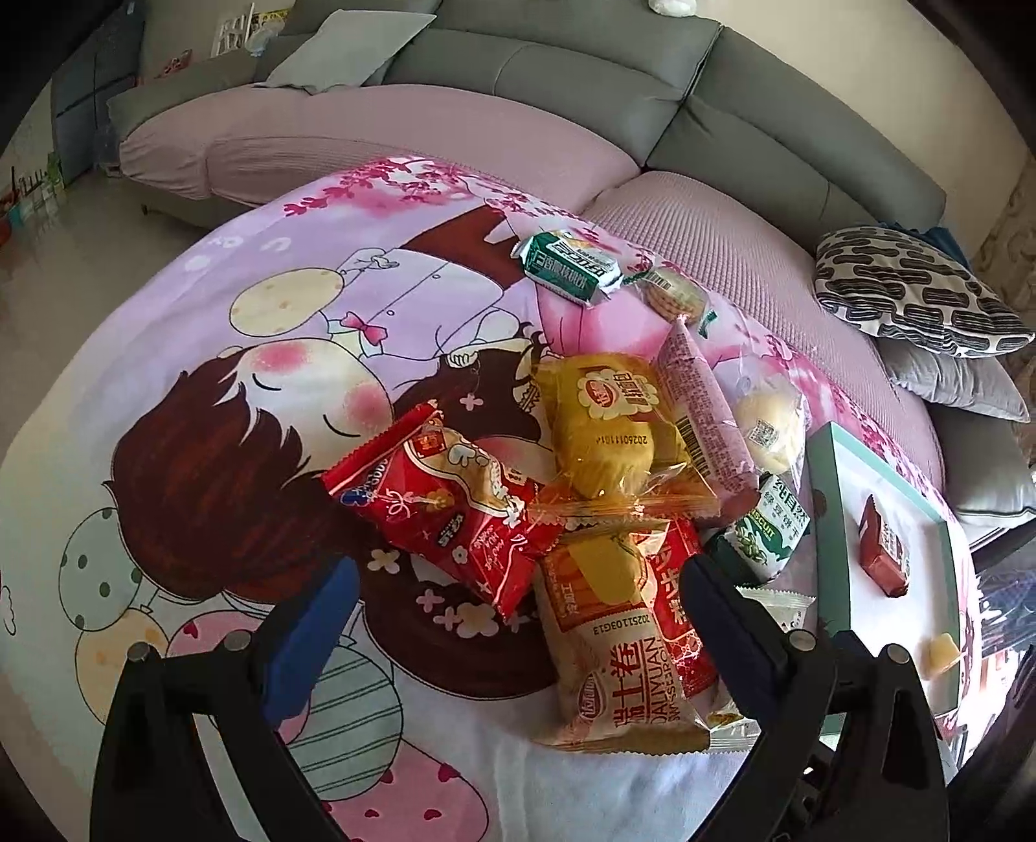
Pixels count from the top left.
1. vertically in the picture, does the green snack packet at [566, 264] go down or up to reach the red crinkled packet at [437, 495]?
Down
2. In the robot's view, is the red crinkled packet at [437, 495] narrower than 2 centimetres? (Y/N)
N
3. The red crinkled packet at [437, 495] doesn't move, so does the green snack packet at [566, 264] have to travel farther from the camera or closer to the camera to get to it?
Closer
